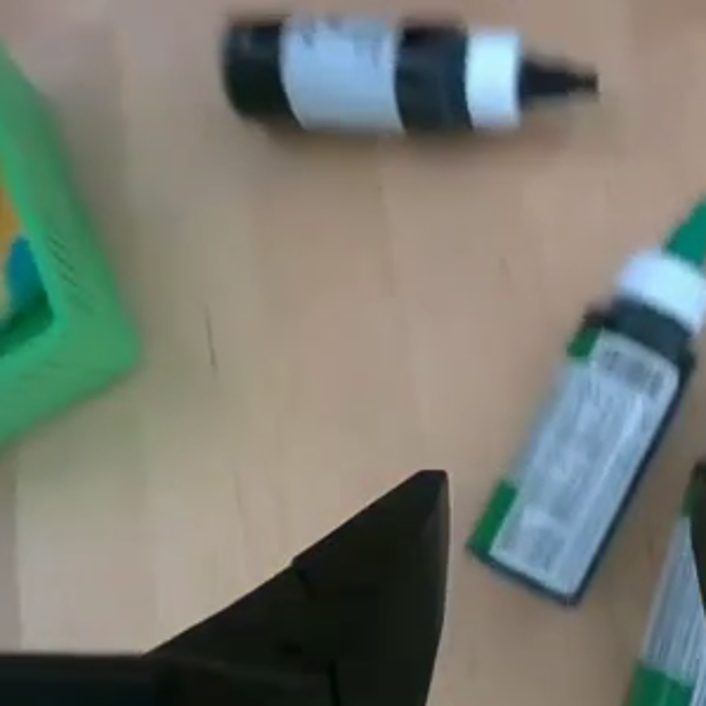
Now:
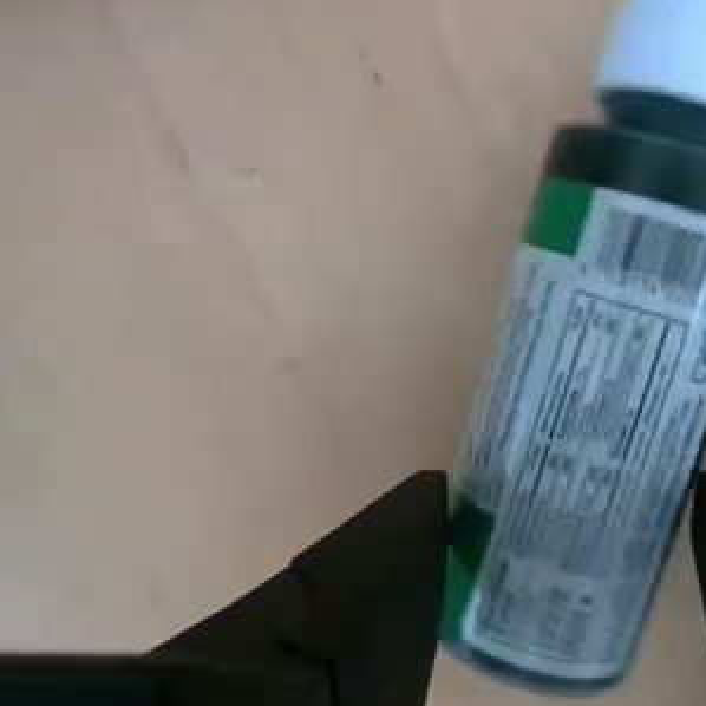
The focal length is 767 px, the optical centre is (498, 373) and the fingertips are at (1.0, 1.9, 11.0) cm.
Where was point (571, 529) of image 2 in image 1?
[559, 493]
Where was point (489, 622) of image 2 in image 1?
[507, 544]
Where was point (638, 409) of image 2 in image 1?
[604, 440]
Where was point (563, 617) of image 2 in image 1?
[546, 545]
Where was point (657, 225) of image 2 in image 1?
[628, 355]
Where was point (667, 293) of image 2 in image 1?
[626, 387]
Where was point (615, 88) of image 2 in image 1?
[619, 290]
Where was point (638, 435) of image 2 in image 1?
[603, 452]
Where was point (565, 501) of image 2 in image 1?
[559, 477]
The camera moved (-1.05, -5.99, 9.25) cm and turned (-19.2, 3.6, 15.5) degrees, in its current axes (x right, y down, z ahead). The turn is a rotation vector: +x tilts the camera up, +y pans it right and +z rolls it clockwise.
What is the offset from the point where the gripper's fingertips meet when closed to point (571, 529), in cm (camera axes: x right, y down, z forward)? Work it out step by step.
Match in image 1: (559, 493)
Lens distortion: small
Corrected for the turn = (559, 493) rotated by (19.2, -3.6, -15.5) degrees = (506, 222)
Parallax in y = 222 − 529 = -307 px
Pixels from centre = 222 − 373 = -151 px
Depth = (focal length × move down − pixels from centre × move ahead) ÷ parallax = (767 × (-5.99) − (-151) × 9.25) ÷ (-307) = (-4594.33 − (-1396.75)) ÷ (-307) = -3197.58 ÷ (-307) = 10.4 cm
Right of the camera = (x − centre x) × depth ÷ focal length = (571 − 498) × 10.4 ÷ 767 = 1.0 cm
Down from the camera = (y − centre y) × depth ÷ focal length = (529 − 373) × 10.4 ÷ 767 = 2.1 cm
Offset = (right, down, depth) − fingertips = (1.0, 2.1, 10.4) − (1.0, 1.9, 11.0) = (0.0, 0.2, -0.6) cm
Would the fingertips close on that exact spot? yes
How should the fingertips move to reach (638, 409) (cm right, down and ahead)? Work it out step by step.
Match in image 1: (604, 440)
Lens distortion: small
Corrected for the turn = (604, 440) rotated by (19.2, -3.6, -15.5) degrees = (537, 157)
Parallax in y = 157 − 409 = -252 px
Pixels from centre = 157 − 373 = -216 px
Depth = (focal length × move down − pixels from centre × move ahead) ÷ parallax = (767 × (-5.99) − (-216) × 9.25) ÷ (-252) = (-4594.33 − (-1998)) ÷ (-252) = -2596.33 ÷ (-252) = 10.3 cm
Right of the camera = (x − centre x) × depth ÷ focal length = (638 − 498) × 10.3 ÷ 767 = 1.9 cm
Down from the camera = (y − centre y) × depth ÷ focal length = (409 − 373) × 10.3 ÷ 767 = 0.5 cm
Offset = (right, down, depth) − fingertips = (1.9, 0.5, 10.3) − (1.0, 1.9, 11.0) = (0.9, -1.4, -0.7) cm
Would the fingertips close on that exact spot? maybe
